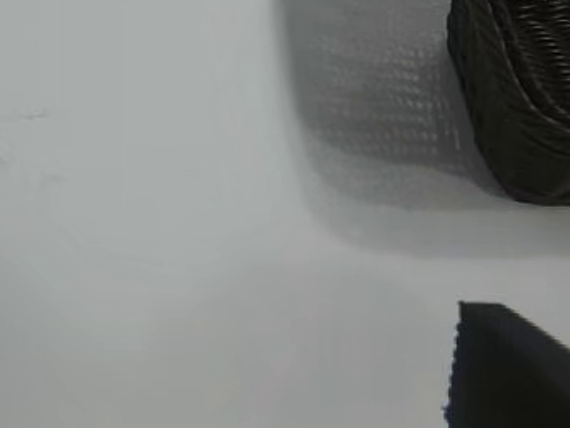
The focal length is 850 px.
the spot at (x=557, y=363)-the spot at (x=285, y=363) closer to camera: the spot at (x=557, y=363)
the spot at (x=372, y=227) camera range: 17.1 in
range to the spot at (x=9, y=182): 16.6 in
point-to-point distance the spot at (x=9, y=182)–the spot at (x=501, y=225): 9.9 in
the spot at (x=375, y=136) camera depth: 18.5 in
the spot at (x=501, y=225) depth estimate: 17.5 in
